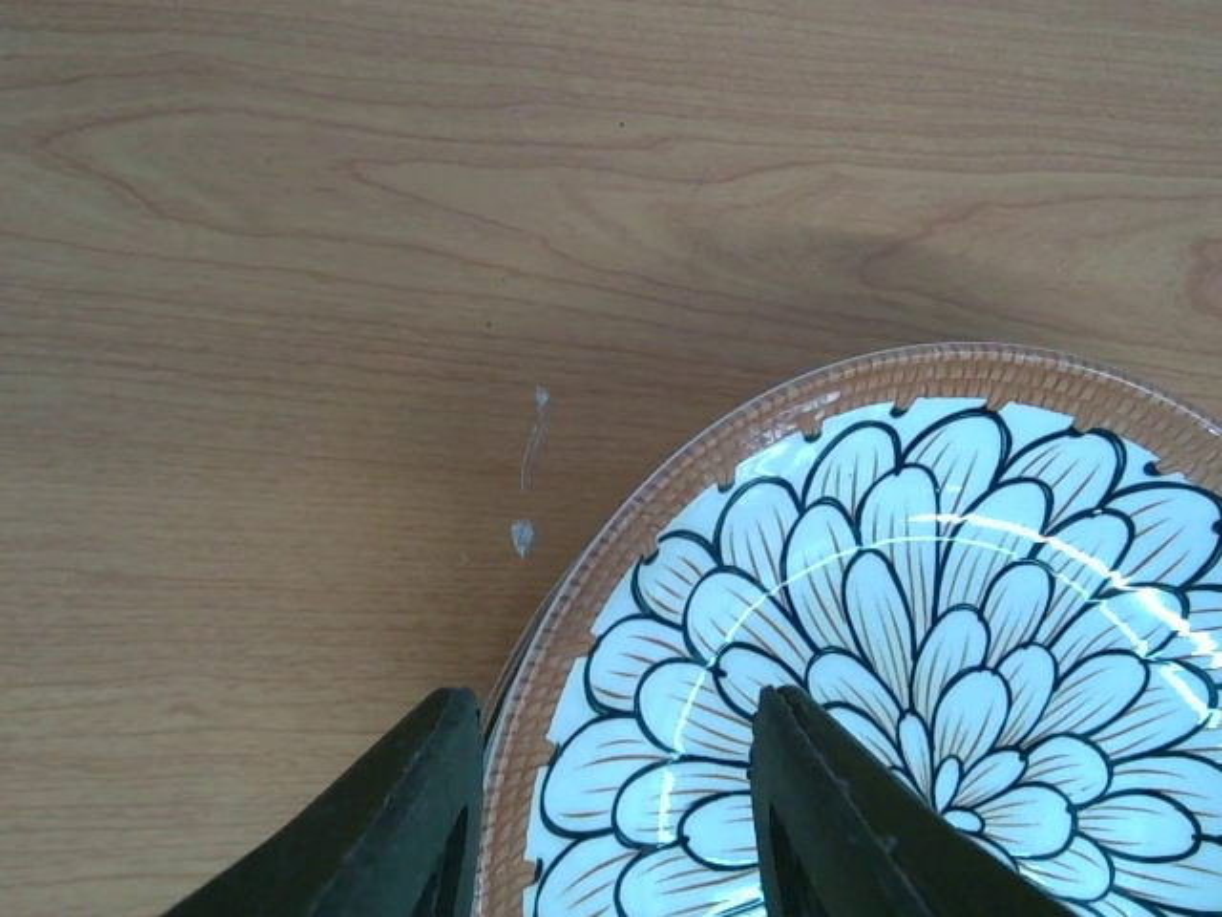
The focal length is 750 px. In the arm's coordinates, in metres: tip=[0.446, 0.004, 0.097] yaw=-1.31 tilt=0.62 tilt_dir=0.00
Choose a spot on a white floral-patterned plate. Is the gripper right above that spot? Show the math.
White floral-patterned plate: pixel (961, 543)
Spot straight below the gripper: (572, 688)
Error right in the image: about 0.094 m
Error up in the image: about 0.028 m
Image right, in the arm's axes = (cos(yaw), sin(yaw)) = (cos(-1.31), sin(-1.31)) = (0.258, -0.966)
Image up, in the arm's axes = (-sin(yaw), cos(yaw)) = (0.966, 0.258)
Move = error right * image right + error up * image up = 0.094 * (0.258, -0.966) + 0.028 * (0.966, 0.258) = (0.051, -0.084) m
Target = tip + move = (0.446, 0.004) + (0.051, -0.084) = (0.497, -0.080) m
Distance to move = sqrt(0.051^2 + (-0.084)^2) = 0.098 m
Lined up (within 0.02 m)? 0.098 >= 0.02, so no
